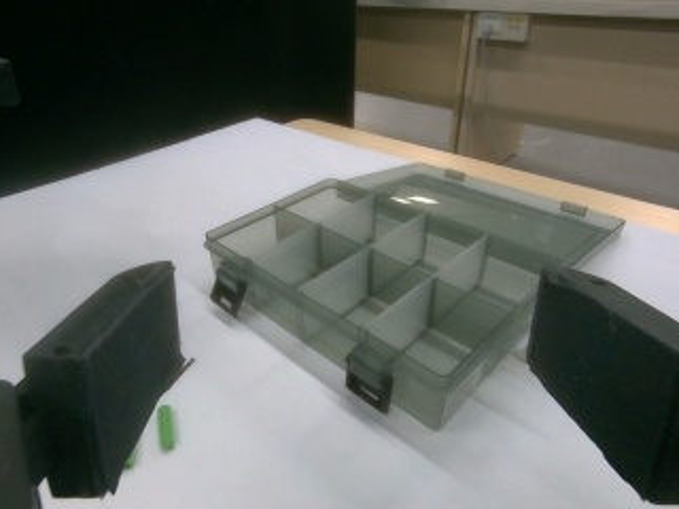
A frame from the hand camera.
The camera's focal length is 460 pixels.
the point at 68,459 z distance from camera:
0.061 m
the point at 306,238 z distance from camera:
0.322 m
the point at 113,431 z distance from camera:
0.065 m
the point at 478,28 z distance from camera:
1.451 m
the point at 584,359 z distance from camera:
0.083 m
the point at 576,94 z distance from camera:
1.296 m
